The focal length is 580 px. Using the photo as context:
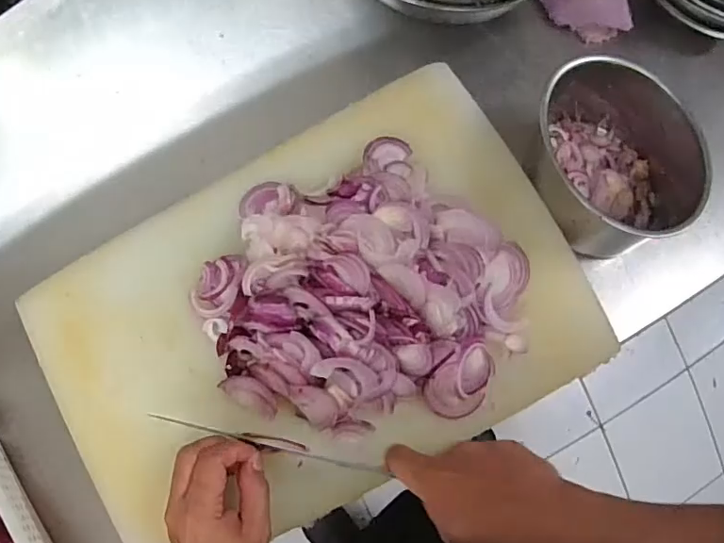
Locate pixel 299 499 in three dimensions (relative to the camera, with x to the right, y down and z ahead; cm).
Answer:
(-4.8, 18.5, 44.5)

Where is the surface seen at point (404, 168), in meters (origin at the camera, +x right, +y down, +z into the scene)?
(0.038, -0.088, 0.492)

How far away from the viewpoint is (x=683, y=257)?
1.742ft

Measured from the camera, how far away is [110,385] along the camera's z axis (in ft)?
1.501

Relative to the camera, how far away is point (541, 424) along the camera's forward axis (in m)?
1.358

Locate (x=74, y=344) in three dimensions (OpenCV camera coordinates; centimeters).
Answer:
(-25.3, 6.0, 46.8)

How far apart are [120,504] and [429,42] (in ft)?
1.810

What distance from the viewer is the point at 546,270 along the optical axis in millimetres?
474

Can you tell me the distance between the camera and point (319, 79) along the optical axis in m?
0.582

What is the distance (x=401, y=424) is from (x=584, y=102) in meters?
0.367

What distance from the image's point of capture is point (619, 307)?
1.712 feet

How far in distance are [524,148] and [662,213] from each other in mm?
152

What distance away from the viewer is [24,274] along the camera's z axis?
0.540m

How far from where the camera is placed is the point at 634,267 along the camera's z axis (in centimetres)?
52.5

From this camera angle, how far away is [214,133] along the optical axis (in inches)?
22.08
